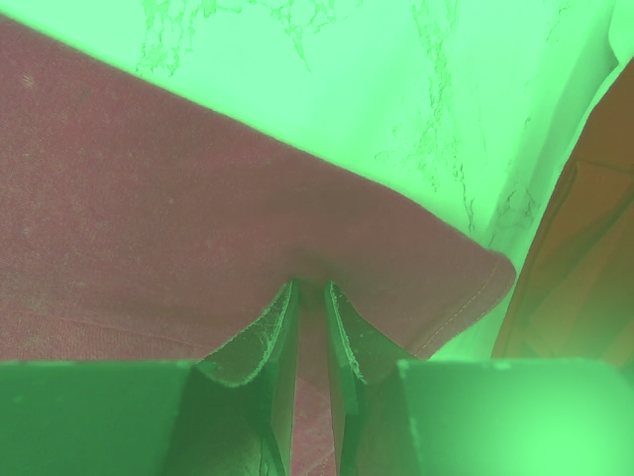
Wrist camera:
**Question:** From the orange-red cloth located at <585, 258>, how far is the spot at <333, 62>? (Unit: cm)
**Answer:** Estimated: 11.6 cm.

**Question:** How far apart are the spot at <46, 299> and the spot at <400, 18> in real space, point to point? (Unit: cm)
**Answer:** About 16.0 cm.

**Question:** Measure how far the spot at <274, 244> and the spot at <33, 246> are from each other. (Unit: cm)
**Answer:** approx 7.9 cm

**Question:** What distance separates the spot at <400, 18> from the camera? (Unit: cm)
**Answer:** Maybe 14.3 cm.

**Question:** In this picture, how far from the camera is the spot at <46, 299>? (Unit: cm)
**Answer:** I'd say 12.9 cm.

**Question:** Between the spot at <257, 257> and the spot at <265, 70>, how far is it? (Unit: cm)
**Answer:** Somewhere around 6.6 cm.

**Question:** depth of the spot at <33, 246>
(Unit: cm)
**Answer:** Maybe 12.4 cm.

